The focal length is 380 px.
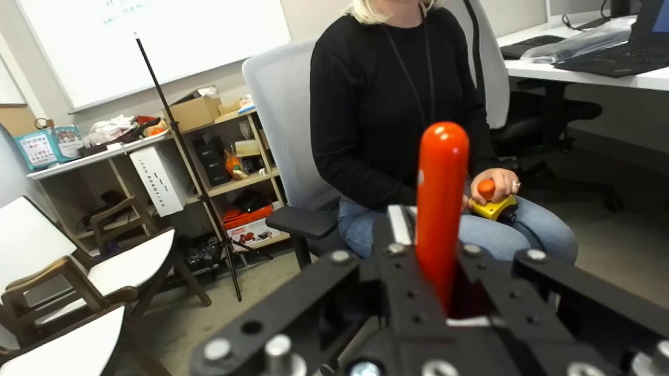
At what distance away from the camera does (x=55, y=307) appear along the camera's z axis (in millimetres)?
1322

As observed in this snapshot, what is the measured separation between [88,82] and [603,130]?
9.417ft

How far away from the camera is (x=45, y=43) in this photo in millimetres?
2070

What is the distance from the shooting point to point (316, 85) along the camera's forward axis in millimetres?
946

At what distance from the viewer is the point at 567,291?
10.9 cm

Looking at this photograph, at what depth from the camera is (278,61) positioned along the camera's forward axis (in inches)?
45.26

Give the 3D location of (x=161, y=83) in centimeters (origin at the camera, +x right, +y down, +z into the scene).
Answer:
(-96.5, -58.6, 214.4)

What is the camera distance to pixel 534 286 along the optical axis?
11.5 centimetres

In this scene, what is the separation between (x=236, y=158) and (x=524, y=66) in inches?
57.99

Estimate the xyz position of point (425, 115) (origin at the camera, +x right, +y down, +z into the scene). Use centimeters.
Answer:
(23.2, -18.4, 97.5)

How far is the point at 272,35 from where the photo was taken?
211.9cm

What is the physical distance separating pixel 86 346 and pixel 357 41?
117.8 centimetres

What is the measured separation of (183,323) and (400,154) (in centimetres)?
152.3

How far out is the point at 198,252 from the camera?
7.538ft

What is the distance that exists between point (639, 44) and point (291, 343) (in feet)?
4.543

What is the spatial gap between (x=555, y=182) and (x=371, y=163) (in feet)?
3.852

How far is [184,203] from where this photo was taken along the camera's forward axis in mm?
2035

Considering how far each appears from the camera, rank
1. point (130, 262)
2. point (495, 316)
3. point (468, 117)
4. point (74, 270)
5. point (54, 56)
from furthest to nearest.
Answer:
point (54, 56)
point (130, 262)
point (74, 270)
point (468, 117)
point (495, 316)

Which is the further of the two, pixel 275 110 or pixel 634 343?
pixel 275 110

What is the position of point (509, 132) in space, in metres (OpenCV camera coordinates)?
(0.684, -0.216, 1.488)

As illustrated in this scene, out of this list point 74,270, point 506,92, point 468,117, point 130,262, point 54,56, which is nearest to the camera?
point 468,117

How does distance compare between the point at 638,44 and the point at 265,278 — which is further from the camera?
the point at 265,278
